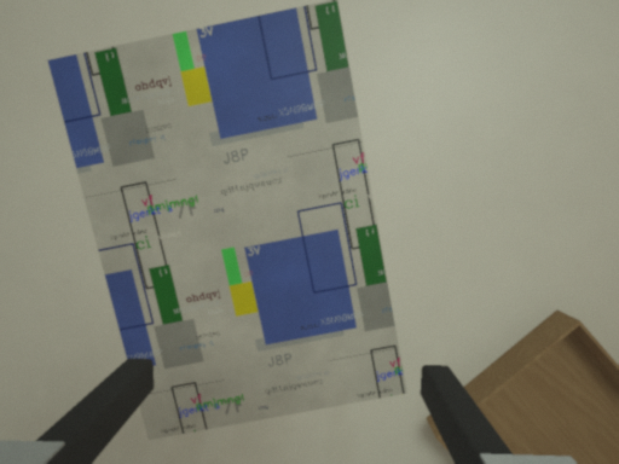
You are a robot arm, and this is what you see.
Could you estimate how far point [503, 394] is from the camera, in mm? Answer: 276 mm
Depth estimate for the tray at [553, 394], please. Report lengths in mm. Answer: 276 mm
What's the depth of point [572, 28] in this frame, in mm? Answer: 249 mm
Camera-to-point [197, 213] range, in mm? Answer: 264 mm
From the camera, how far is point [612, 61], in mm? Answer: 251 mm
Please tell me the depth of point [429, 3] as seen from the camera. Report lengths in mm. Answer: 247 mm
